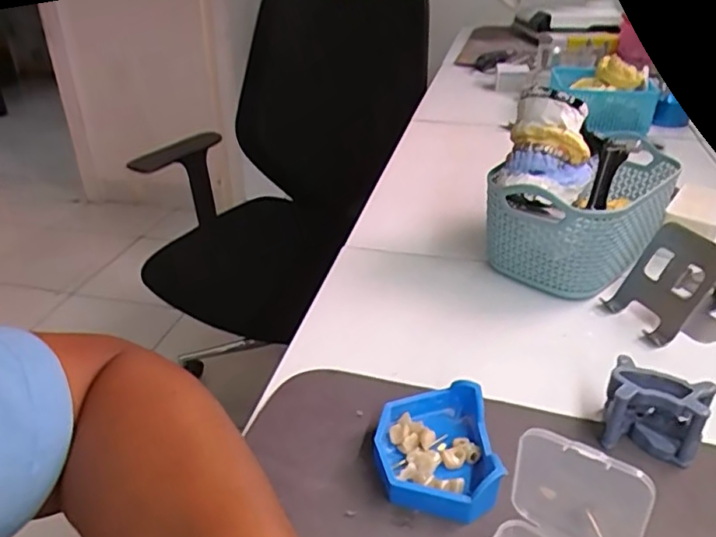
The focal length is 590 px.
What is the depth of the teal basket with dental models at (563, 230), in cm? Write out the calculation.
Edges: (586, 102), (510, 278)
Actual size ≈ 16.5 cm
Apparent size = √((586 - 510)² + (278 - 102)²) = 192 px
Distance = focal length · actual size / apparent size = 590 · 16.5 / 192 = 50.7 cm
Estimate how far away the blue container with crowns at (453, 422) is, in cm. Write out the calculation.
Edges: (465, 379), (465, 523)
Actual size ≈ 8.0 cm
Apparent size = 523 - 379 = 144 px
Distance = focal length · actual size / apparent size = 590 · 8.0 / 144 = 32.8 cm
